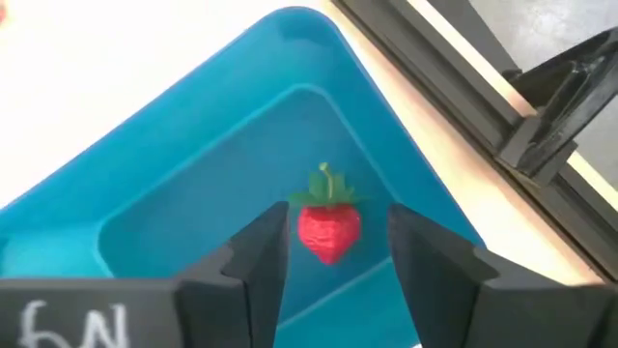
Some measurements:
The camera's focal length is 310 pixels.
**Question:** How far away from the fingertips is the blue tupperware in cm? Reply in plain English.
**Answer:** Distance is 9.6 cm.

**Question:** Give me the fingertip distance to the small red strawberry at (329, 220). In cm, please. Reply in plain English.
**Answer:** The gap is 4.0 cm.

